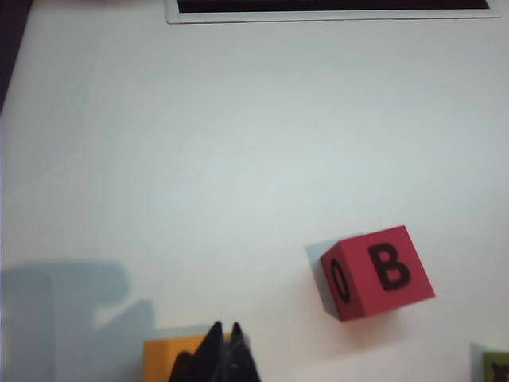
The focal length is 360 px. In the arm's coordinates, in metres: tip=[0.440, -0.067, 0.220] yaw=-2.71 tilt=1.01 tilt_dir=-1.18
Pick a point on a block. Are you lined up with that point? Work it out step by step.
Block: pixel (375, 274)
Spot straight below the gripper: (226, 369)
Offset right in the picture ≈ 0.094 m
Offset up in the picture ≈ 0.057 m
Picture right, in the arm's axes = (cos(yaw), sin(yaw)) = (cos(-2.71), sin(-2.71)) = (-0.908, -0.418)
Picture up, in the arm's axes = (-sin(yaw), cos(yaw)) = (0.418, -0.908)
Move = offset right × picture right + offset up × picture up = 0.094 × (-0.908, -0.418) + 0.057 × (0.418, -0.908) = (-0.062, -0.091) m
Goal = tip + move = (0.440, -0.067) + (-0.062, -0.091) = (0.378, -0.158) m
Distance to move = √((-0.062)² + (-0.091)²) = 0.110 m
Lined up (within 0.02 m)? 0.110 ≥ 0.02, so no
